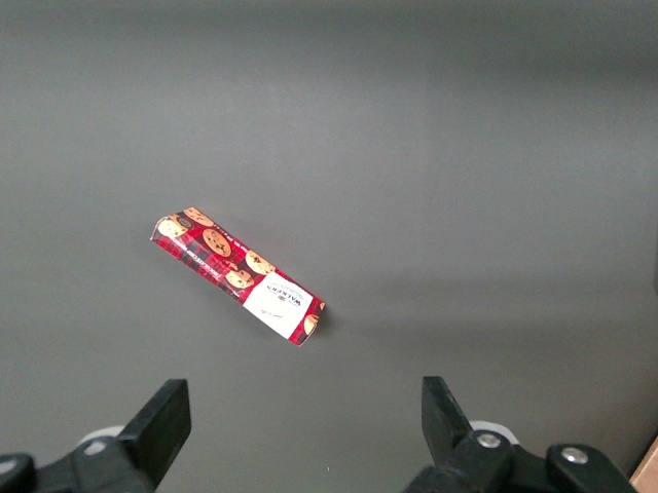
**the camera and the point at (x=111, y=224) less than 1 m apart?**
Yes

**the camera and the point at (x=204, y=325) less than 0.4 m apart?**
No

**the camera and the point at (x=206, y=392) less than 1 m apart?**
Yes

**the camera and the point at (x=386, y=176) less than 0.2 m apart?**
No

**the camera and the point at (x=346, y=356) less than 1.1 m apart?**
Yes

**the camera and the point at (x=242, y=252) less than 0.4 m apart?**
No

